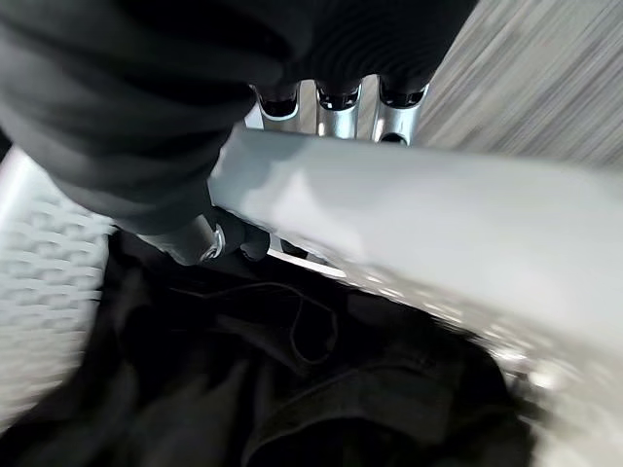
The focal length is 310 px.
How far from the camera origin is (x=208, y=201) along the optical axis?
0.083 meters

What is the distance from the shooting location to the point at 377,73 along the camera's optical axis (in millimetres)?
74

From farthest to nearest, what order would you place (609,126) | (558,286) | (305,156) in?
1. (609,126)
2. (305,156)
3. (558,286)

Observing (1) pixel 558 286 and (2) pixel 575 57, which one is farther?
(2) pixel 575 57

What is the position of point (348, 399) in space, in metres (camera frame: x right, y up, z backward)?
(0.022, -0.064, -0.129)

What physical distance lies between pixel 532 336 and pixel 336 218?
4.8cm

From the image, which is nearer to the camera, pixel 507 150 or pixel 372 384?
pixel 372 384

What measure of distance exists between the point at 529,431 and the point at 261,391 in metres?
0.106

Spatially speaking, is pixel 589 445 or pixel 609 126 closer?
pixel 589 445

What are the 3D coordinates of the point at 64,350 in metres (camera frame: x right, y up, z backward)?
(-0.125, -0.056, -0.166)

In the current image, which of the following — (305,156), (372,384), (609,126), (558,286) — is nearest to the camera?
(558,286)

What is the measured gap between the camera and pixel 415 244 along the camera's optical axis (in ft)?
0.212

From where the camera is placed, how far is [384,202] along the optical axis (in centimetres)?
6.7

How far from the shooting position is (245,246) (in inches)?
4.78

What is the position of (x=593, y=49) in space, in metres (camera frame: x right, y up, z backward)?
(0.550, 0.368, -0.552)

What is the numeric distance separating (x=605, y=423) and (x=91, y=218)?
0.666 ft

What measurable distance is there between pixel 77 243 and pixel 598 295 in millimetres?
183

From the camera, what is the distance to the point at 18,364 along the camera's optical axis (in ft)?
0.490

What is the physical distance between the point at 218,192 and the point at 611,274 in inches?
3.48

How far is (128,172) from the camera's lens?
53 mm

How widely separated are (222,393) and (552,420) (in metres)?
0.132

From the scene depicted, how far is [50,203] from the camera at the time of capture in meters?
0.130

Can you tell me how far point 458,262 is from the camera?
6.1 cm
